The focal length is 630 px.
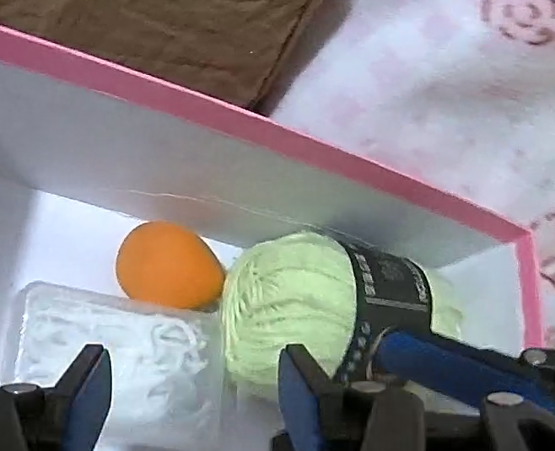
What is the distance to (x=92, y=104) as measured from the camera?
20.0 centimetres

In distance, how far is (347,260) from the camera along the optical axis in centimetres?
26.9

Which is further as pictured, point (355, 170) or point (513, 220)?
point (513, 220)

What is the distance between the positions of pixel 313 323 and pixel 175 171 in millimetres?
83

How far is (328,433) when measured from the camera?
0.111 metres

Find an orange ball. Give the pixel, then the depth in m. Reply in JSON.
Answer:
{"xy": [167, 276], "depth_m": 0.263}

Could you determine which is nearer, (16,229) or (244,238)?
(16,229)

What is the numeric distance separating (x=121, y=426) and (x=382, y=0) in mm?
209

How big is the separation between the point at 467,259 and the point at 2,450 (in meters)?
0.271

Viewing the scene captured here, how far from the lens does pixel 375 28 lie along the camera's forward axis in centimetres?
25.9

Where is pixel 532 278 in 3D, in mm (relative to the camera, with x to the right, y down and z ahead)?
(124, 25, 285)

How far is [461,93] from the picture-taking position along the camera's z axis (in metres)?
0.260

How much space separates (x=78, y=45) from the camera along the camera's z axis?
0.670 feet

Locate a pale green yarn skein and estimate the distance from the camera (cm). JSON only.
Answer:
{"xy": [293, 309], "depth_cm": 25.7}

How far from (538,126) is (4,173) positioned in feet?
0.789

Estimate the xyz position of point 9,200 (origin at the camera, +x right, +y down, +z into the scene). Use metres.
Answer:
(-0.117, -0.011, 0.258)

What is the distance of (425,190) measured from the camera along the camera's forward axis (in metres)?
0.250

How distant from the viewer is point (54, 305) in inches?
9.33

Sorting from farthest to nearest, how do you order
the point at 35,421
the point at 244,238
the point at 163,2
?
the point at 244,238
the point at 163,2
the point at 35,421
